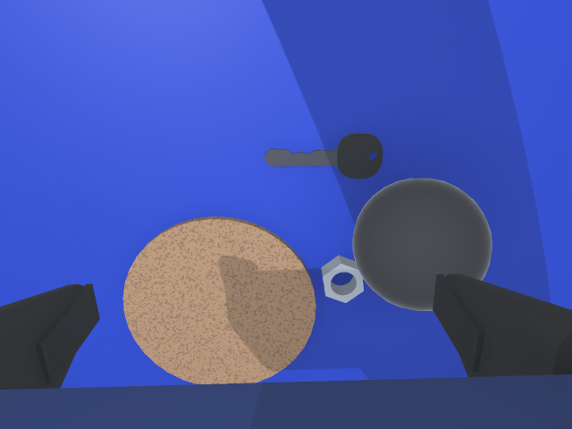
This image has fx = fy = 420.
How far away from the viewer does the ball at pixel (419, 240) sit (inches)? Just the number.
6.0
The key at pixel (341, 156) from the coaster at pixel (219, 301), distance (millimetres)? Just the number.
97
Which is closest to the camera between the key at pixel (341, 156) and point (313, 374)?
key at pixel (341, 156)
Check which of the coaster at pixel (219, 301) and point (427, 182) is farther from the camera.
coaster at pixel (219, 301)
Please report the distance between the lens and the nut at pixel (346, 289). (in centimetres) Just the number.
21.4
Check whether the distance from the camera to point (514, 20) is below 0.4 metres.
Yes
